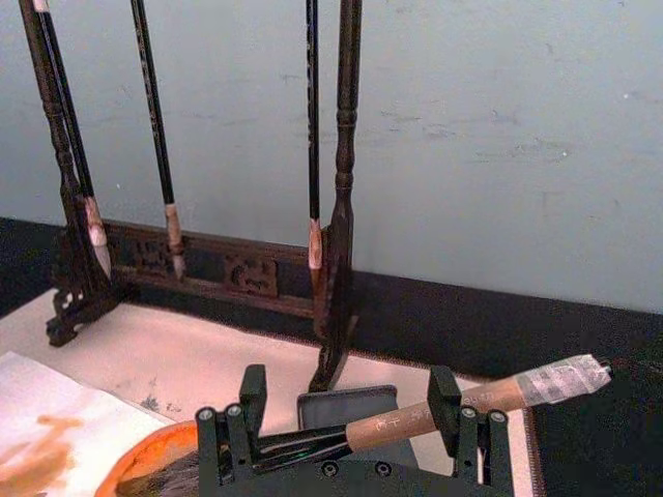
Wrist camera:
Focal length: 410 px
**Tell me which of the brush at column 489, row 397 and point column 88, row 31 is more distant from the lens.**
Point column 88, row 31 is further.

**How far off is the brush at column 489, row 397 from point column 41, row 55? Use m. Roughly is fine.**
Around 0.38 metres, point to point.

**Tell me the distance from the viewpoint to point column 480, row 120. Use m. Roughly is fine.**
Depth: 0.39 metres.

**Depth difference? point column 240, row 31 vs. point column 41, row 55. Use m. Roughly is fine.**
0.13 metres more distance.

**i need the depth for point column 574, row 96
Use m. Roughly is fine.**
About 0.36 metres.

